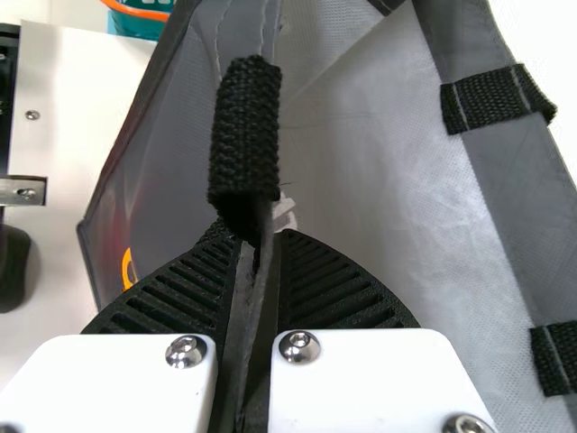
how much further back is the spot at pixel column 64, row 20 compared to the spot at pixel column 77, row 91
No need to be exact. 6in
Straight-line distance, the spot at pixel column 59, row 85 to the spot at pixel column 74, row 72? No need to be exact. 1in
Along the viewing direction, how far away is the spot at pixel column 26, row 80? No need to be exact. 18in
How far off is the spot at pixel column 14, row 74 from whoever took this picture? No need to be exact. 18in
